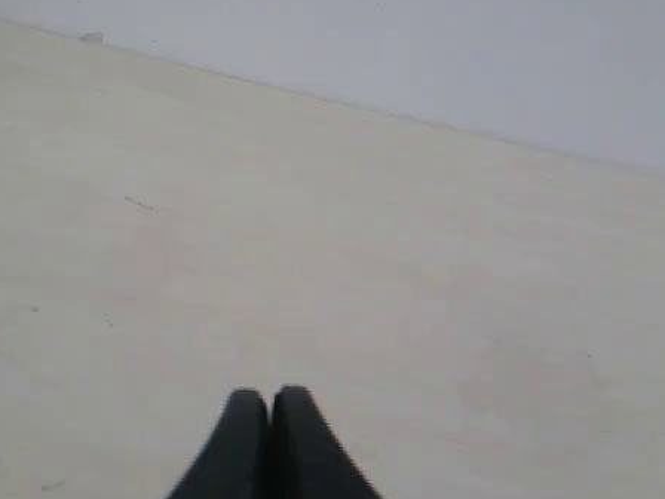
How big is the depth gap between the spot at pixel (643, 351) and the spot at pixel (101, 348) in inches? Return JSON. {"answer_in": 4.3}
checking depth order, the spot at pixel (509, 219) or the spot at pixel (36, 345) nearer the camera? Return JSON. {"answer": "spot at pixel (36, 345)"}
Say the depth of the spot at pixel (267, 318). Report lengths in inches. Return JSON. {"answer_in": 15.8}
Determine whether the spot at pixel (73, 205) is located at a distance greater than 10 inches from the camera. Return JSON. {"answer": true}
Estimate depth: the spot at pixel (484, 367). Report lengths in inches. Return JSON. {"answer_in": 16.3}
